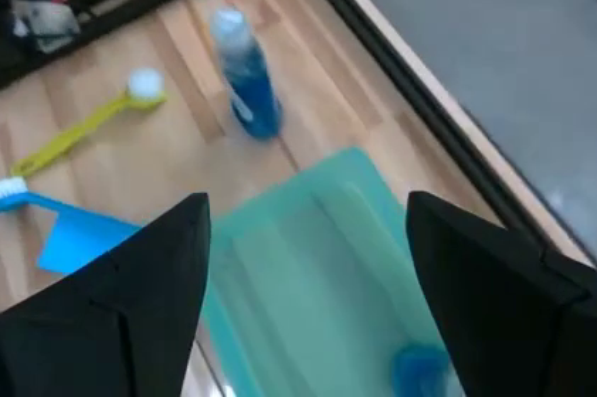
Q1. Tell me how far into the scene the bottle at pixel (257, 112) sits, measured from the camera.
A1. It's 17.3 inches away.

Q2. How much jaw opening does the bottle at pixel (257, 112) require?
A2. roughly 1.4 inches

